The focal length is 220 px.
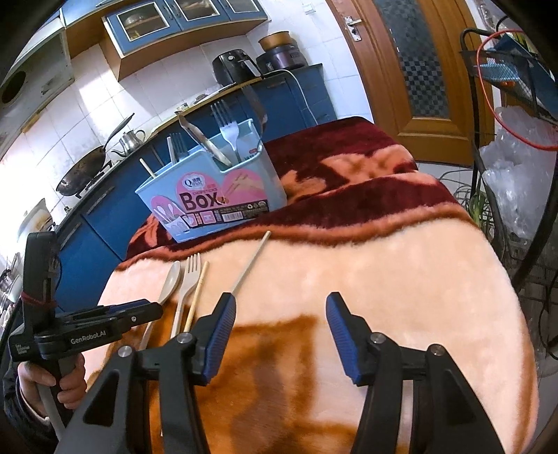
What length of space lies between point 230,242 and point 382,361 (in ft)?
0.692

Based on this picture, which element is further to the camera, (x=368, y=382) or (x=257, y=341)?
(x=257, y=341)

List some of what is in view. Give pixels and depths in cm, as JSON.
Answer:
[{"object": "spoon", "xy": [169, 285], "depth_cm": 23.0}, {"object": "beige chopstick", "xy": [249, 264], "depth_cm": 20.3}, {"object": "utensil box", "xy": [213, 196], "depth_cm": 24.6}]

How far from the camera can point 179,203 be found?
25.5 cm

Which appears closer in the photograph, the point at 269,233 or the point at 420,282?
the point at 420,282

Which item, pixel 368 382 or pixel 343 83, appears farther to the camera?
pixel 343 83

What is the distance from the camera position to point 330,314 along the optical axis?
4.33 inches

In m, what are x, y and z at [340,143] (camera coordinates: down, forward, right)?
(-0.169, 0.329, 0.104)

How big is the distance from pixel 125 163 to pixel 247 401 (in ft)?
2.766

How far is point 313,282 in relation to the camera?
16.1 centimetres

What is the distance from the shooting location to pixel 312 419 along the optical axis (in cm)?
8.9

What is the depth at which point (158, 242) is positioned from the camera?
37.2cm

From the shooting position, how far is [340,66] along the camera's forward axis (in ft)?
3.377

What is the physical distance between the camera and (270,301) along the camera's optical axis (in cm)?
16.5

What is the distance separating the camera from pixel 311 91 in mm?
1133

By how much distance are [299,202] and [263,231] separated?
55mm

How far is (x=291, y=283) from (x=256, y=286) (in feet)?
0.105

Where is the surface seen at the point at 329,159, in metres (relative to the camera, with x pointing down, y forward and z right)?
(-0.125, 0.299, 0.075)
